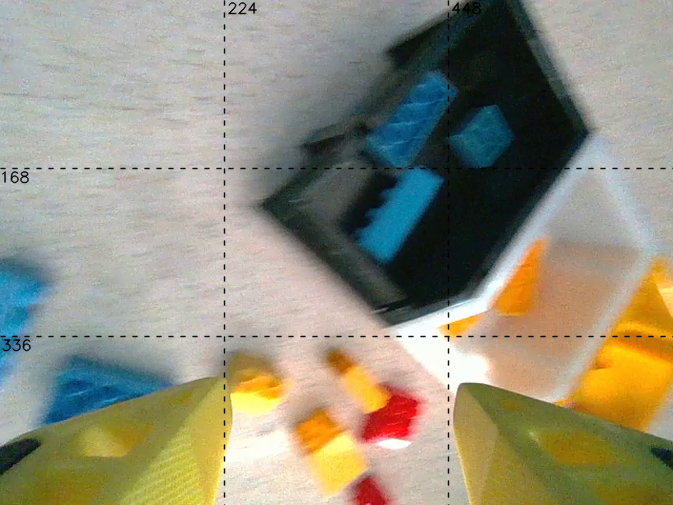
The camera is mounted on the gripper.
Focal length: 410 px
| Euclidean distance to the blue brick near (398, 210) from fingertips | 0.184 meters |
